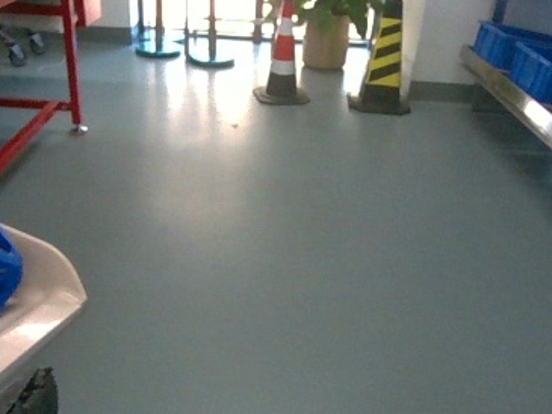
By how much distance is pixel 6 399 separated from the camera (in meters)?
0.09

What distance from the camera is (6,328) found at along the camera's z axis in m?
0.31

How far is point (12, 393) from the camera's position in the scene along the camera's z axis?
9.0 cm

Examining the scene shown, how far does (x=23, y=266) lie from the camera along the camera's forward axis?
349 mm

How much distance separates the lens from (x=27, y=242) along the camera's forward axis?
0.35 metres
